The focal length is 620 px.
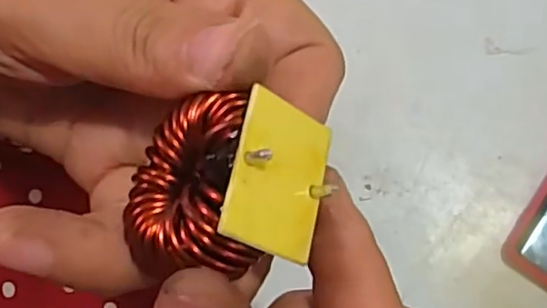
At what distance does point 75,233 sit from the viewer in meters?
0.122

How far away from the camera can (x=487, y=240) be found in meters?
0.264

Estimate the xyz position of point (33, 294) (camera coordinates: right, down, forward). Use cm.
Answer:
(-12.6, 7.5, 35.0)

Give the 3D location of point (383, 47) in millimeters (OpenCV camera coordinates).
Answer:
(53, -51, 294)

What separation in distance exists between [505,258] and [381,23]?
126 millimetres

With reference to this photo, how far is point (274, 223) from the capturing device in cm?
10.3

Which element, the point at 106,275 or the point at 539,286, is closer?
the point at 106,275

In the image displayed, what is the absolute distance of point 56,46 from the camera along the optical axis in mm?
131

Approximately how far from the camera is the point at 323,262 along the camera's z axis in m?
0.116

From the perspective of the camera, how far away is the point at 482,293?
0.261 m

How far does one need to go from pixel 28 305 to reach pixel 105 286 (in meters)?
0.247

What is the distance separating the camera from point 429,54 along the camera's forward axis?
0.945ft

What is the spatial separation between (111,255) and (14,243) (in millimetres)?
17

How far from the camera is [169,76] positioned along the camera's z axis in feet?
0.397

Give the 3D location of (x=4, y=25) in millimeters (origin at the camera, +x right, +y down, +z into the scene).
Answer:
(-53, -26, 133)

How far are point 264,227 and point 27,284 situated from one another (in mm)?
283

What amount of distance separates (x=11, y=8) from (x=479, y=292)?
21.1cm

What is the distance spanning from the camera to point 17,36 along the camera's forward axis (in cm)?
13.4
